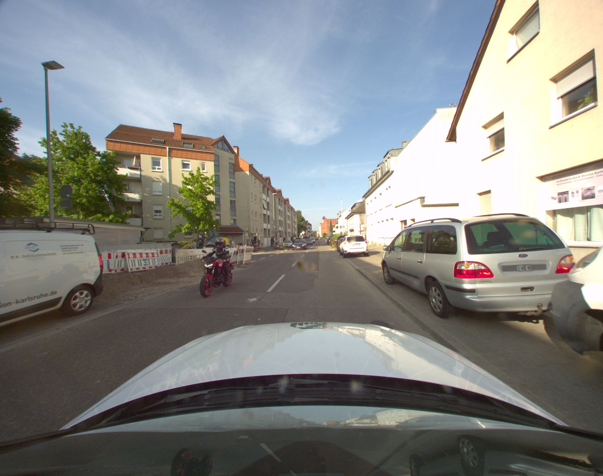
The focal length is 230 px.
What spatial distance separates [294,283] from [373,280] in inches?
103

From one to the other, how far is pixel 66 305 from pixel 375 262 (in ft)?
38.0

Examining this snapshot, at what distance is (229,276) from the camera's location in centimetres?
732

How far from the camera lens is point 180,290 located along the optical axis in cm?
698

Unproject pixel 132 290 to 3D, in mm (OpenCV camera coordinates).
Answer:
(-5434, 1674, 7084)

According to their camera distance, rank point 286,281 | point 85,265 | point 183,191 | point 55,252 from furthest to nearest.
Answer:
point 183,191 > point 286,281 > point 85,265 > point 55,252

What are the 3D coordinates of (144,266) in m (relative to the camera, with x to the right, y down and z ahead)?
(-7.98, 1.48, 11.18)

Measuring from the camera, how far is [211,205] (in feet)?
84.8

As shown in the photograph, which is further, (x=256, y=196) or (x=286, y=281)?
(x=256, y=196)

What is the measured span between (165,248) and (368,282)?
1427cm

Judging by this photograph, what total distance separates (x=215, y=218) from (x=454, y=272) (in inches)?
1166

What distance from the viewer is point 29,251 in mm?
4036

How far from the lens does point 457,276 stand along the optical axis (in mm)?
3443

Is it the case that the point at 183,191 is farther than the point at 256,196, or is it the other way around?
the point at 256,196

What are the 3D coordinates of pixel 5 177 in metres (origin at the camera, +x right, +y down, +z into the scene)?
(-14.73, -2.87, 11.09)

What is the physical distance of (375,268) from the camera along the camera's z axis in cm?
998

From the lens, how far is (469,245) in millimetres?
3386

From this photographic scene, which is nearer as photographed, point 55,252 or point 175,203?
point 55,252

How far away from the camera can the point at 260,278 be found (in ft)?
28.2

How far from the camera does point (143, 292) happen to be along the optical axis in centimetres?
671

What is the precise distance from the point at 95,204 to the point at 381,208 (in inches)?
1135

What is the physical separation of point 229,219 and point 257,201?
6687mm

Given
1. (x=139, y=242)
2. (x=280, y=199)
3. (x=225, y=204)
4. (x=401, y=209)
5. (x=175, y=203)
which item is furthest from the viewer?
(x=280, y=199)
